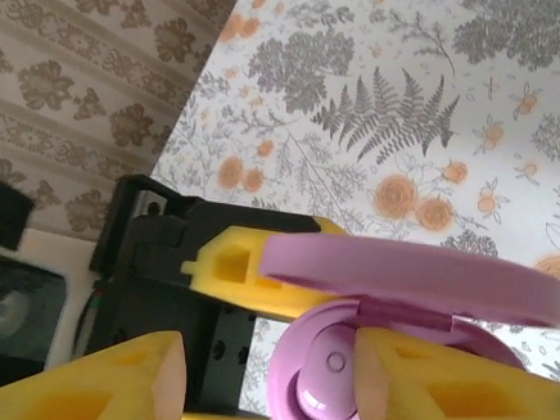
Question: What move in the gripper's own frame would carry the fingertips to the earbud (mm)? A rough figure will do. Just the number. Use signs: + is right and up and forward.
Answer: (13, -21, 7)

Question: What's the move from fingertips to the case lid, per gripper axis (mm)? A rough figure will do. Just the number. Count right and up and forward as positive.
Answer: (27, 19, -2)

